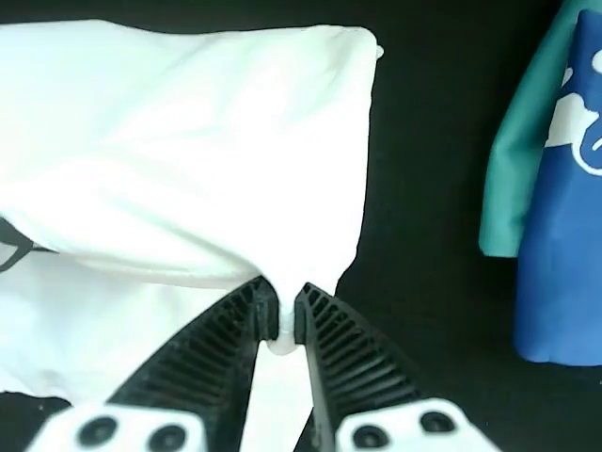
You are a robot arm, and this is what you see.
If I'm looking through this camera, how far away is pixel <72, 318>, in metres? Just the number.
0.228

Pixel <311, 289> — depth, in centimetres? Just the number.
12.5

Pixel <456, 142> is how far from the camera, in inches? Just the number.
9.1

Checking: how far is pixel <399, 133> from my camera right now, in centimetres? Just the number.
23.1

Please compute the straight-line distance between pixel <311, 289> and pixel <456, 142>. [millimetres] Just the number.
148

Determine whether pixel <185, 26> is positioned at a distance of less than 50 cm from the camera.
Yes

